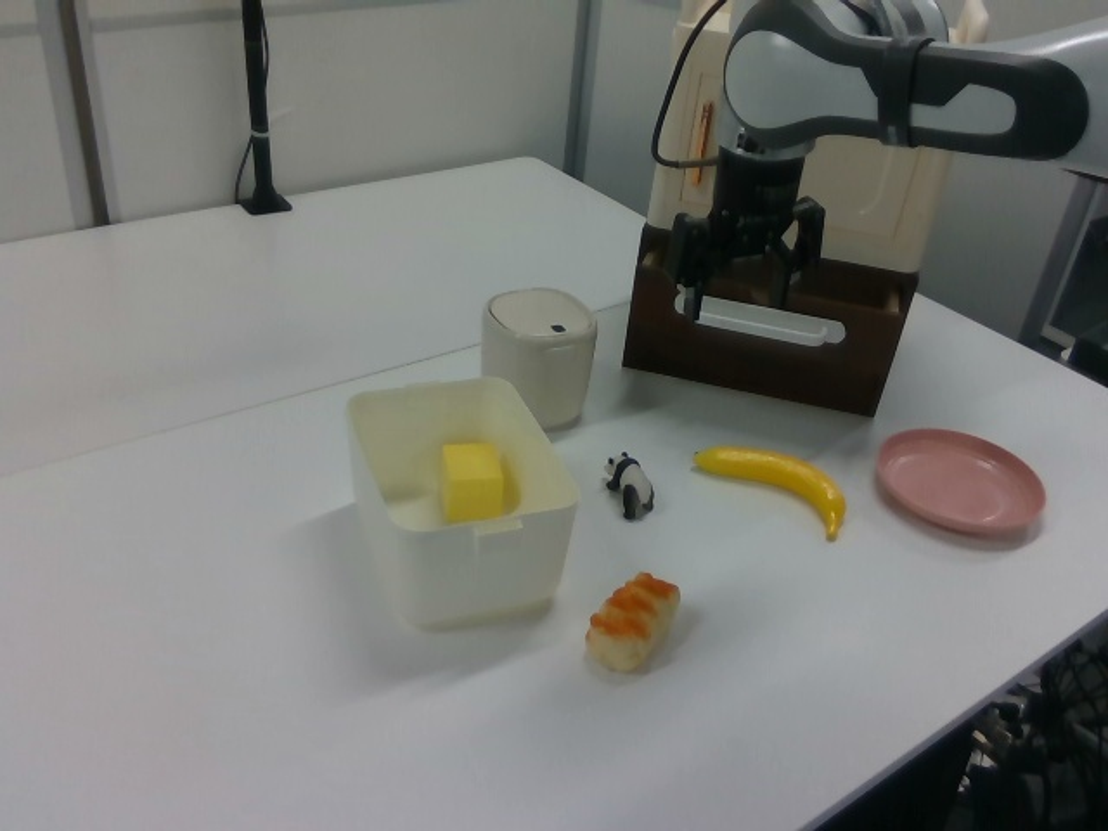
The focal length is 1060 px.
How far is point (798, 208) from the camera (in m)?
0.972
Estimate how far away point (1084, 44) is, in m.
0.615
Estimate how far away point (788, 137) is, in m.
0.748
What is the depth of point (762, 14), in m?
0.738
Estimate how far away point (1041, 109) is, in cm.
62.0
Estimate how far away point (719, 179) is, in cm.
93.0
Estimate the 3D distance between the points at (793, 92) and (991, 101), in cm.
13.3
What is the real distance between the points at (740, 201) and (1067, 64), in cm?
33.4
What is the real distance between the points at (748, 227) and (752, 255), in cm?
3.1
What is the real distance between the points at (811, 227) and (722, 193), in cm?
10.4
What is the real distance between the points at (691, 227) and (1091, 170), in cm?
35.6
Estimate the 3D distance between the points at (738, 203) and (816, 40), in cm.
22.6
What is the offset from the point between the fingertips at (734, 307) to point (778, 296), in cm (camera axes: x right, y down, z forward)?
4.3, -1.1, 0.6
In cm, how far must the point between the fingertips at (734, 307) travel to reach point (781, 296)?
4.6
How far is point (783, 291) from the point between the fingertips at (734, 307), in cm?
4.8
